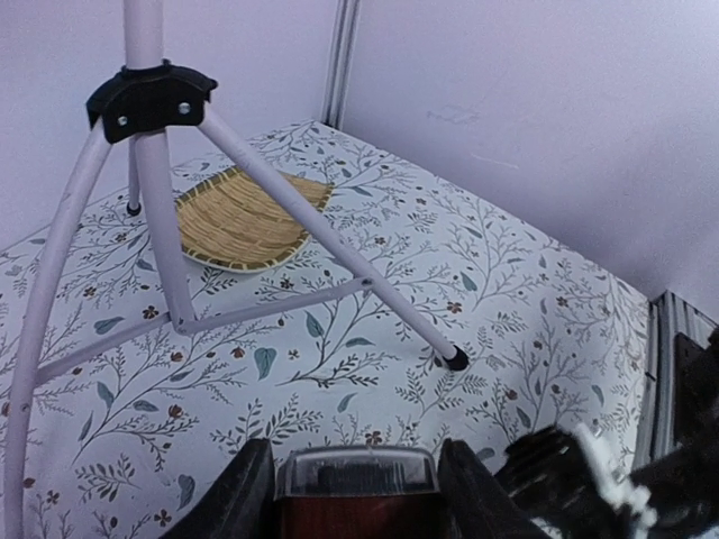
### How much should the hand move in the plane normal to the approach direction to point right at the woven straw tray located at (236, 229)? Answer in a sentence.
It's 5.6 inches left and 2.4 inches down.

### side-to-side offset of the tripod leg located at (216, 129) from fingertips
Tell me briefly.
Best guess: 2.8 inches left.

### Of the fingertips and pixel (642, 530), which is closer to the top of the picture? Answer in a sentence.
The fingertips are nearer the top of the picture than pixel (642, 530).

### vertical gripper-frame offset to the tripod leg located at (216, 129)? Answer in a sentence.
Go 2.9 inches up.

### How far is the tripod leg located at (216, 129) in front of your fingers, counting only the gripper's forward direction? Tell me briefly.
Approximately 4.8 inches.

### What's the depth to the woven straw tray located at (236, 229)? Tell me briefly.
Close to 17.0 inches.

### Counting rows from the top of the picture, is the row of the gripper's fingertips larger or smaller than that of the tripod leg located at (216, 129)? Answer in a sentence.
The row number is larger for the gripper's fingertips.

